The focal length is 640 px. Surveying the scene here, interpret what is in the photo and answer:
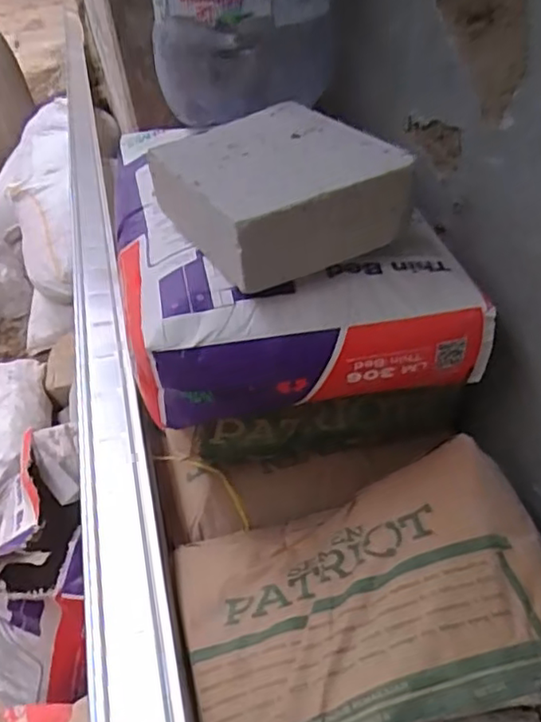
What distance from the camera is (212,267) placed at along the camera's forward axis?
0.618 m

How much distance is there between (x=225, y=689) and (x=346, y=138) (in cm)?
51.2

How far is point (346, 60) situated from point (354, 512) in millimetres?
595

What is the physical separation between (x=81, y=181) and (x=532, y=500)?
1203 millimetres

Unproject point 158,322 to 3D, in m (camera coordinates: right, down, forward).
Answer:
(-0.102, -0.035, 0.581)

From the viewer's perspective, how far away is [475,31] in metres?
0.614

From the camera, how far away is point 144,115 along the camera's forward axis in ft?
3.316

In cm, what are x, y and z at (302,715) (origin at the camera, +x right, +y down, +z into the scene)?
(2.4, 26.7, 47.8)

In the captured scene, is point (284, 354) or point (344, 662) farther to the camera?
point (284, 354)

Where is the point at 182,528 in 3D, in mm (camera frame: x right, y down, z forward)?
(-100, 192, 726)

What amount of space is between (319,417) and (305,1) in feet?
1.605

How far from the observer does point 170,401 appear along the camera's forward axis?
60.2 centimetres

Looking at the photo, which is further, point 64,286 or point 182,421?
point 64,286

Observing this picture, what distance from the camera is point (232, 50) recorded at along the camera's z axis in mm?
767

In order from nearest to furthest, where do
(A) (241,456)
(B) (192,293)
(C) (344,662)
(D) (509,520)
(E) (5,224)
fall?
(C) (344,662)
(D) (509,520)
(B) (192,293)
(A) (241,456)
(E) (5,224)

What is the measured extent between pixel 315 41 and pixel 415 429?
503 millimetres

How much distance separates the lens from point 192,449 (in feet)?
2.222

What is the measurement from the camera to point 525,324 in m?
0.676

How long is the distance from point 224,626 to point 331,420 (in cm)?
24.4

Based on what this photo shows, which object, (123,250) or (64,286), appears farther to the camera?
(64,286)

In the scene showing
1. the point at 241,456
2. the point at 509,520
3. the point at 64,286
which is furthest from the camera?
the point at 64,286

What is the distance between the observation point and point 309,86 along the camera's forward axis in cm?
86.6

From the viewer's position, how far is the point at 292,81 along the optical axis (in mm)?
847
